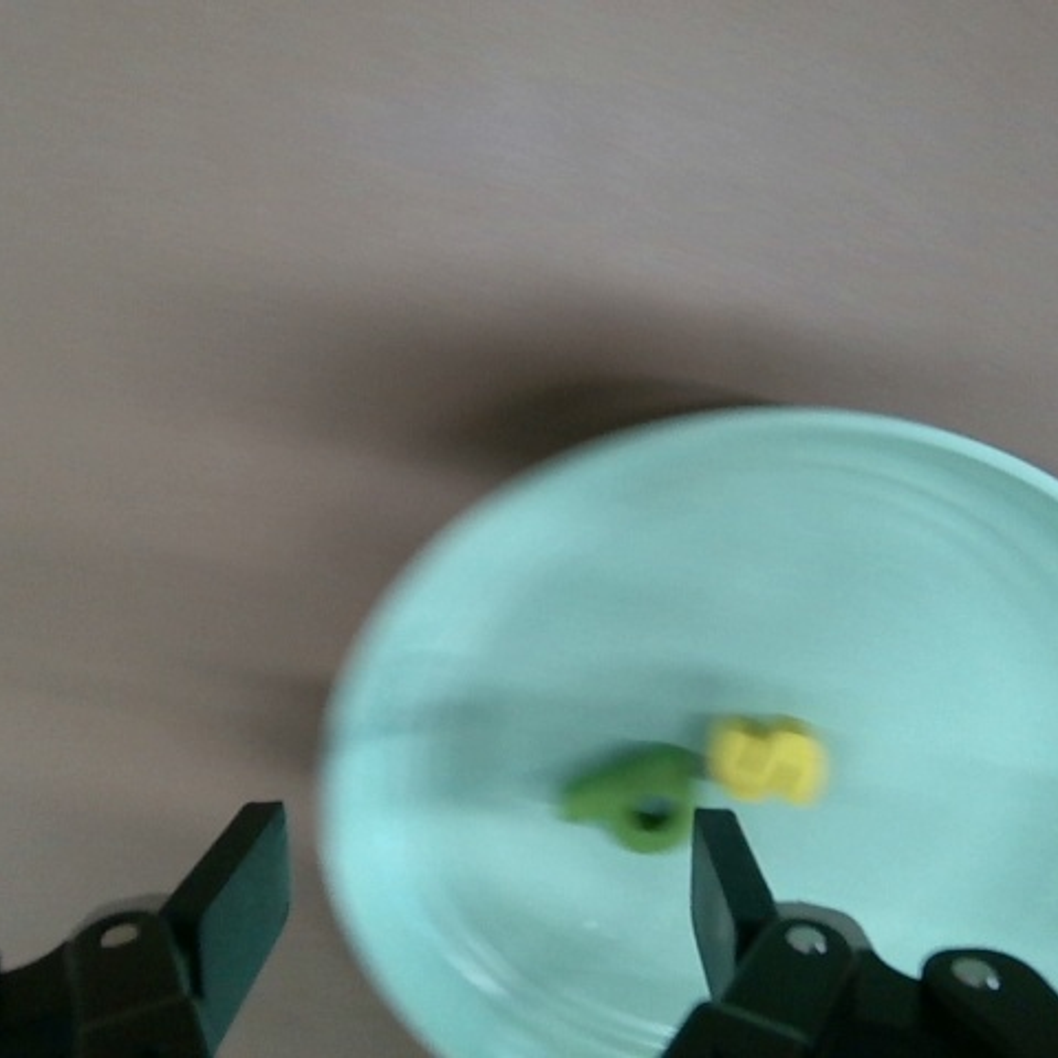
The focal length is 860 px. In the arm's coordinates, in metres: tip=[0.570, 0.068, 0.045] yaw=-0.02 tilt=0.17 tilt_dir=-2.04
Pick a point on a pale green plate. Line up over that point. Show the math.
Pale green plate: at (1015, 688)
Where the gripper would land: (519, 730)
Error right in the image ≈ 0.115 m
Error up in the image ≈ 0.012 m
Image right, in the arm's axes = (cos(yaw), sin(yaw)) = (cos(-0.02), sin(-0.02)) = (1.000, -0.020)
Image up, in the arm's axes = (-sin(yaw), cos(yaw)) = (0.020, 1.000)
Move = error right × image right + error up × image up = 0.115 × (1.000, -0.020) + 0.012 × (0.020, 1.000) = (0.115, 0.010) m
Target = tip + move = (0.570, 0.068) + (0.115, 0.010) = (0.685, 0.078) m
Distance to move = √(0.115² + 0.010²) = 0.115 m
Lined up to begin with (within 0.02 m)? 0.115 ≥ 0.02, so no
